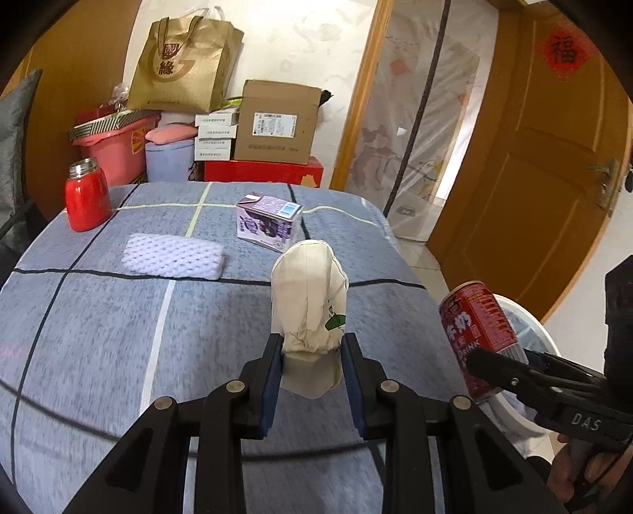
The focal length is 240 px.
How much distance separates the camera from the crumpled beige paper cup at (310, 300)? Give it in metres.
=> 0.125 metres
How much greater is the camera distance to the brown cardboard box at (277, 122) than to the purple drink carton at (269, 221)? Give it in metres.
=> 0.367 metres
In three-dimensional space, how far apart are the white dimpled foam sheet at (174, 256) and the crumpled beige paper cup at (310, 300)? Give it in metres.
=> 0.152 metres
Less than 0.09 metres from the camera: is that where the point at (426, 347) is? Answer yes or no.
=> no
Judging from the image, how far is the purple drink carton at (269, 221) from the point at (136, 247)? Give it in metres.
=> 0.147 metres
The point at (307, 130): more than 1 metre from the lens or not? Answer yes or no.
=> no
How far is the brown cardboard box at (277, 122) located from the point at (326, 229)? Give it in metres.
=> 0.508 metres
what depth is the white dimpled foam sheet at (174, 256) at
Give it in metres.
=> 0.201 metres
